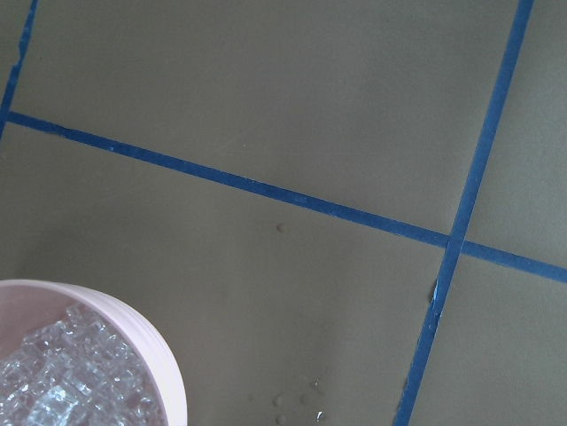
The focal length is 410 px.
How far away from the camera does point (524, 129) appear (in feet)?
0.991

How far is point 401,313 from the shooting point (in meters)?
0.310

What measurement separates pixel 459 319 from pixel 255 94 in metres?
0.234

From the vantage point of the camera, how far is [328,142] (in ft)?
1.061

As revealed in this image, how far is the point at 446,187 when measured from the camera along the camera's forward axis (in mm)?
309

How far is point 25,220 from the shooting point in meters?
0.361

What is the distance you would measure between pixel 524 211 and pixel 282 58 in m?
0.219

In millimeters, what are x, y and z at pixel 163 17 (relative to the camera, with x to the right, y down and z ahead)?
(-103, -165, 349)

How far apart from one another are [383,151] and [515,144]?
96mm

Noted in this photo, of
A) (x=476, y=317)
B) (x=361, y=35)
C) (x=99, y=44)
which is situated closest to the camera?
(x=476, y=317)

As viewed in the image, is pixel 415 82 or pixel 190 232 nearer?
pixel 415 82

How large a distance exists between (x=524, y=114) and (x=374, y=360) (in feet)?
0.704

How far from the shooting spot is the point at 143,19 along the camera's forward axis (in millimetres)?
351

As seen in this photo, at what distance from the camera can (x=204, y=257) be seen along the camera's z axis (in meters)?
0.335

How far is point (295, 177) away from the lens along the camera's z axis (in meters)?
0.326

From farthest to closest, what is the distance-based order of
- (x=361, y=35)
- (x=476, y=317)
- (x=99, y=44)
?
(x=99, y=44) → (x=361, y=35) → (x=476, y=317)

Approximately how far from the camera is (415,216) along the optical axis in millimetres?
311

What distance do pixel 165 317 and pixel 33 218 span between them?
14.9cm

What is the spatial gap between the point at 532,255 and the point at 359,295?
0.421ft

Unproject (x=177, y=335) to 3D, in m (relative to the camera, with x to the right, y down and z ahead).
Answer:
(-0.088, 0.102, 0.335)

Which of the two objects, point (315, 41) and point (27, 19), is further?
point (27, 19)

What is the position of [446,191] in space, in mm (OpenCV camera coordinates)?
(122, -15, 309)

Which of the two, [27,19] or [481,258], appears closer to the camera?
[481,258]
